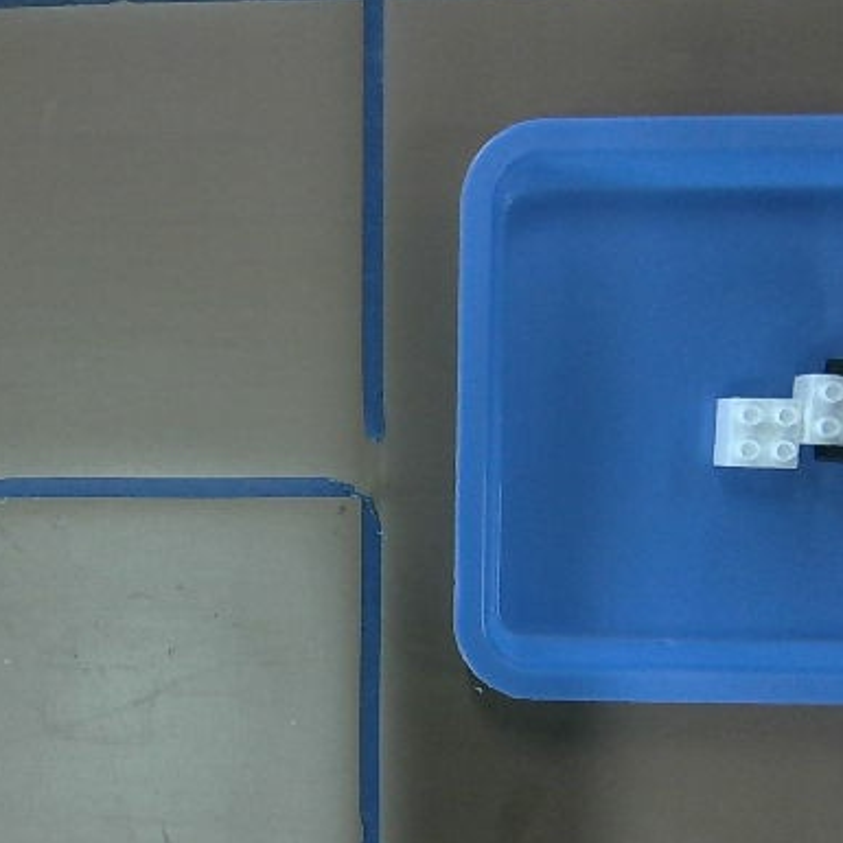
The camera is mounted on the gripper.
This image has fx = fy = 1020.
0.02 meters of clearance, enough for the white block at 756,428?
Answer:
Nope.
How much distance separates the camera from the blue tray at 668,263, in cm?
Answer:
48.9 centimeters.
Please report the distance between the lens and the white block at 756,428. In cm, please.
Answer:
47.3 centimeters.
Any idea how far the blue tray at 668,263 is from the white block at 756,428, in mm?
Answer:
89 millimeters.
